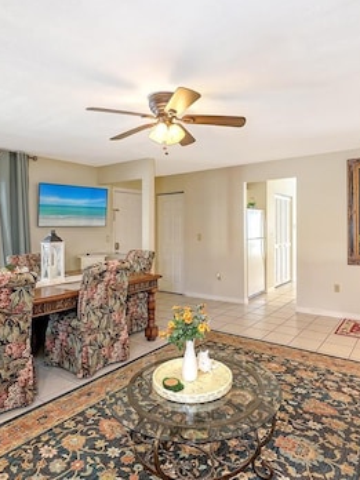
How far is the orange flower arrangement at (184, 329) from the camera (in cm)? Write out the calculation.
Edges: (165, 329), (210, 329)
Real size ≈ 25.4 cm
Apparent size = 210 − 165 = 45 px
Focal length ≈ 320 px
Depth = focal length × real size ÷ apparent size = 320 × 25.4 ÷ 45 = 180.6 cm
